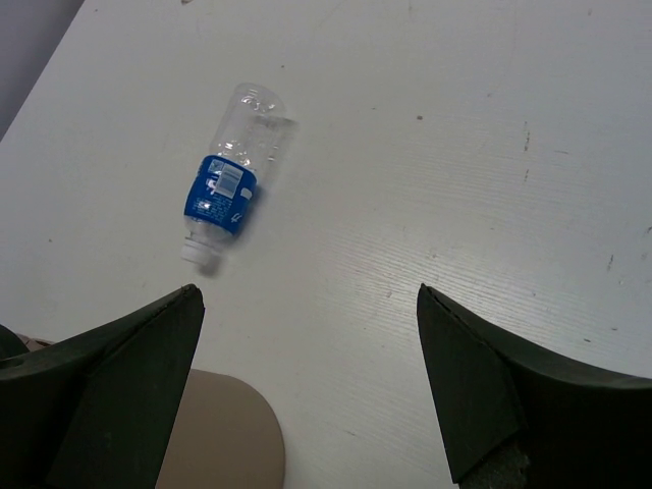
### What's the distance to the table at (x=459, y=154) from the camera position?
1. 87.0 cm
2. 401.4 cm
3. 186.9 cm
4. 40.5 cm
4. 40.5 cm

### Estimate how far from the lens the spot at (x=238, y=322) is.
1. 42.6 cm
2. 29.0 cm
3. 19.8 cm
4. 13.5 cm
1. 42.6 cm

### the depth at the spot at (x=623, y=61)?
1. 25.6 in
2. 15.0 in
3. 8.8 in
2. 15.0 in

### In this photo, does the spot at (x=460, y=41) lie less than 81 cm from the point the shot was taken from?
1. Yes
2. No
1. Yes

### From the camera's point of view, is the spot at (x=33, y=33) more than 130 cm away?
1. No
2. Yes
1. No

